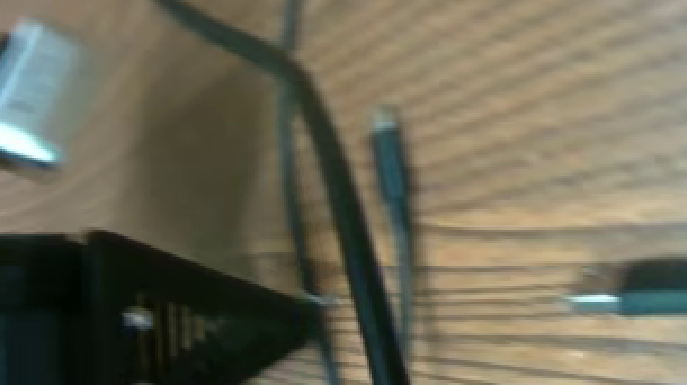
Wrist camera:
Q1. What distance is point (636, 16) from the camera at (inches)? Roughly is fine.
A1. 7 in from the camera.

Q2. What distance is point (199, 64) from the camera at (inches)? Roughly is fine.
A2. 12 in from the camera.

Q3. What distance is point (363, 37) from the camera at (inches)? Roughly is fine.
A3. 10 in from the camera.

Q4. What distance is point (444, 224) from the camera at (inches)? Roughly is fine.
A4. 9 in from the camera.

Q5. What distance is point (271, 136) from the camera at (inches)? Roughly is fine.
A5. 11 in from the camera.

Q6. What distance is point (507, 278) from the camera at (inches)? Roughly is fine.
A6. 8 in from the camera.

